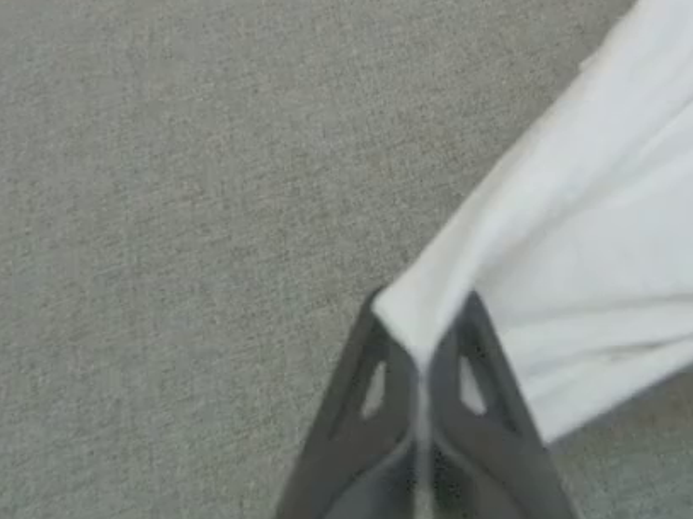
The estimated depth of the spot at pixel (50, 380) from the camera is 0.220 metres.
The estimated depth of the spot at pixel (601, 261) from the camera is 0.122 metres.
The estimated depth of the spot at pixel (681, 307) from the camera is 0.123 metres.
The estimated depth of the spot at pixel (363, 145) from the camera is 0.228 metres.
The estimated depth of the spot at pixel (142, 210) from the camera is 0.238 metres.
The estimated depth of the spot at pixel (155, 46) from the camera is 0.276 metres.
